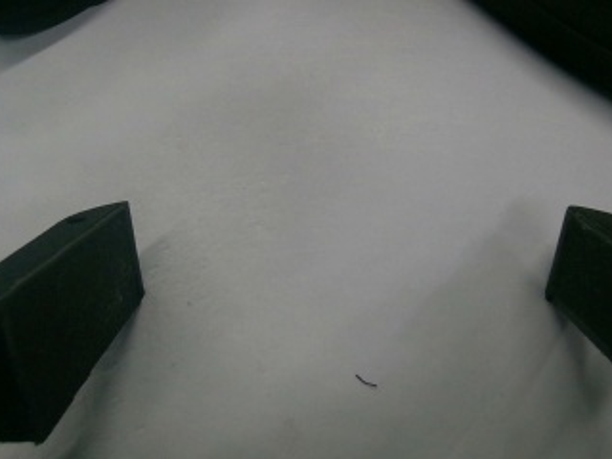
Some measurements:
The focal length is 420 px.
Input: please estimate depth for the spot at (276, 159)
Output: 110 millimetres
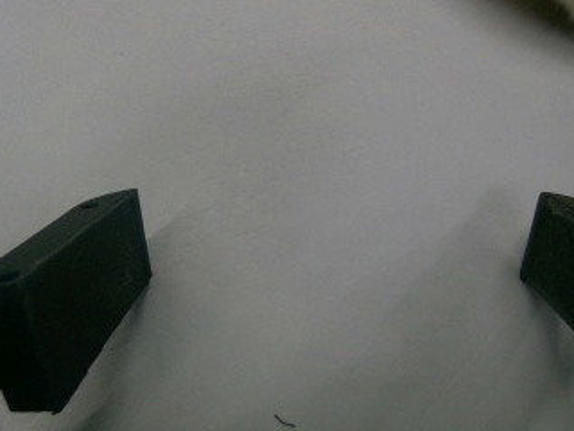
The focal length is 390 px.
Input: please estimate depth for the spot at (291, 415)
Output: 85 millimetres
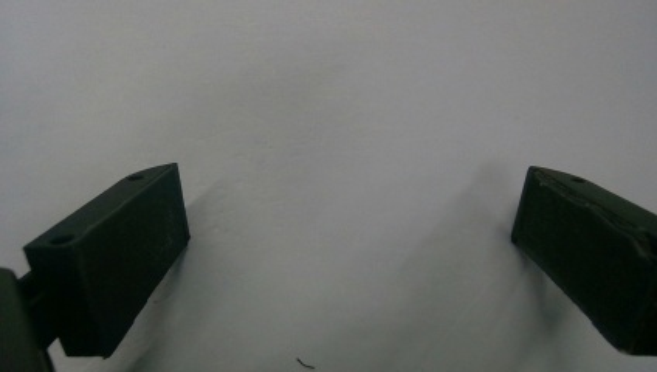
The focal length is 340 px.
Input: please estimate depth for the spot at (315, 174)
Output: 105 millimetres
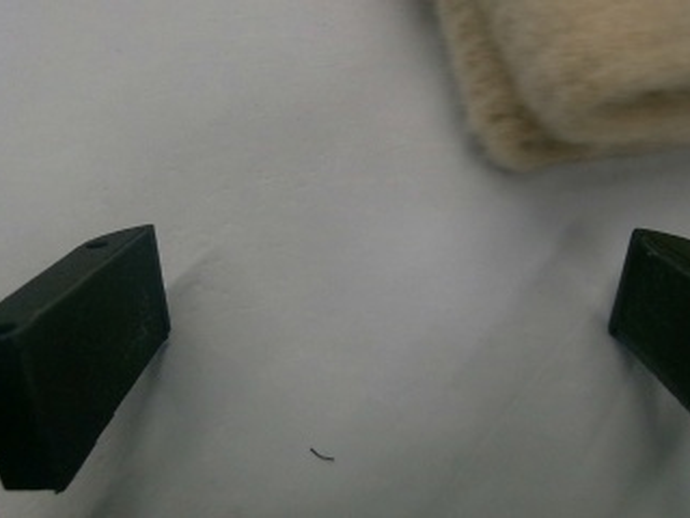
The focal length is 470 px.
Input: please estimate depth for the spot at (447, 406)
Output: 92 millimetres
